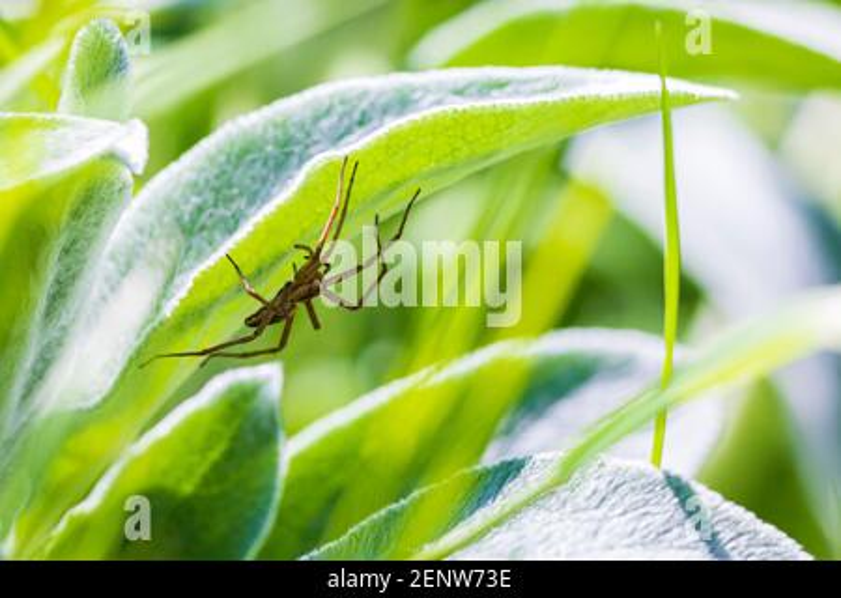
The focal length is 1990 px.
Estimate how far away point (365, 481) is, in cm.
26.5
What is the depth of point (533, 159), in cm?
30.1
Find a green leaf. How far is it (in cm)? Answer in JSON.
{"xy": [567, 520], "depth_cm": 23.1}
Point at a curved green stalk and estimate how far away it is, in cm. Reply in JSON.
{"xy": [666, 256], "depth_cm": 24.4}
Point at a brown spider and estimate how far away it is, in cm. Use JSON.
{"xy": [301, 284], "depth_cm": 25.8}
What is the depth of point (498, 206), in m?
0.298
